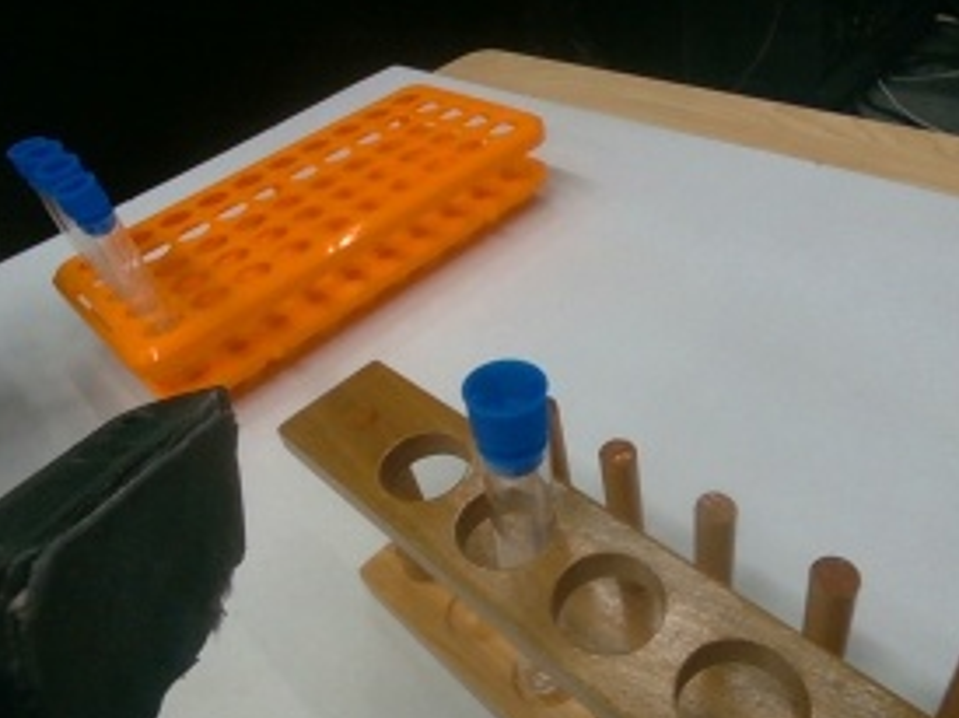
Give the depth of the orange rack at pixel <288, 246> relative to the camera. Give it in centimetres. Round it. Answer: 36 cm
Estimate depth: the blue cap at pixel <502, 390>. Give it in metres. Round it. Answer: 0.15 m
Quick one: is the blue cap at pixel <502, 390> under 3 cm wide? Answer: Yes
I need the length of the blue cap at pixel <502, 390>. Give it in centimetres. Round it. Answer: 2 cm
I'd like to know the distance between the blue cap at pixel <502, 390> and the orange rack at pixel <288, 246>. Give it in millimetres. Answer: 254 mm
